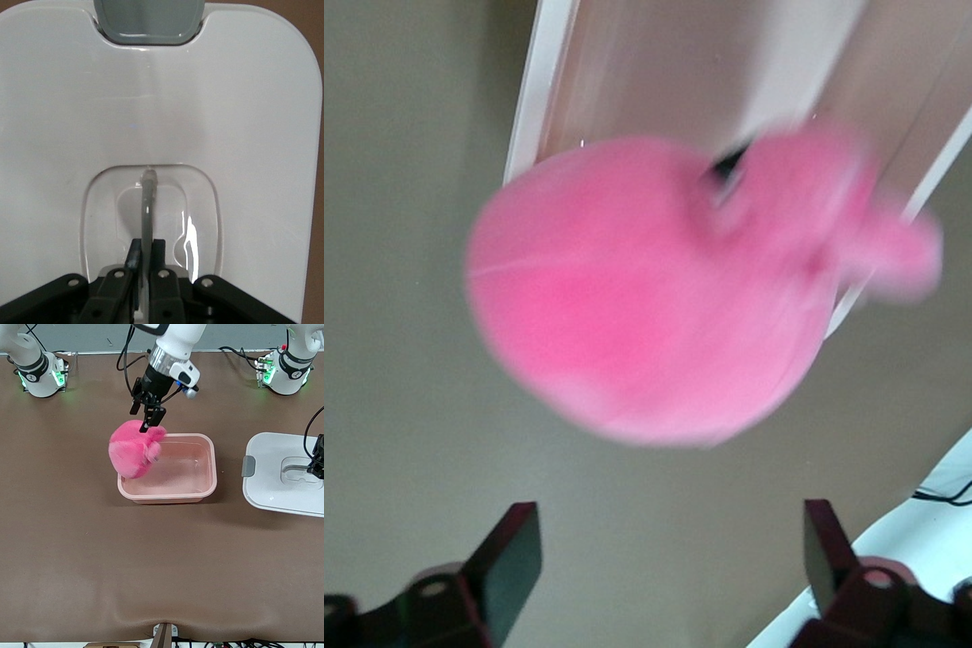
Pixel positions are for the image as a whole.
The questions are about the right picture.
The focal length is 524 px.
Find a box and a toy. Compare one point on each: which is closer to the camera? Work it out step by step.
Box: at (541, 81), depth ≈ 25.1 cm
Toy: at (663, 292), depth ≈ 20.6 cm
Comparison: 20.6 < 25.1
Answer: toy
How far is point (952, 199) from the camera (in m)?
0.484
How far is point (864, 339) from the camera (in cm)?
58.3
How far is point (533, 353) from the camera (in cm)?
21.0
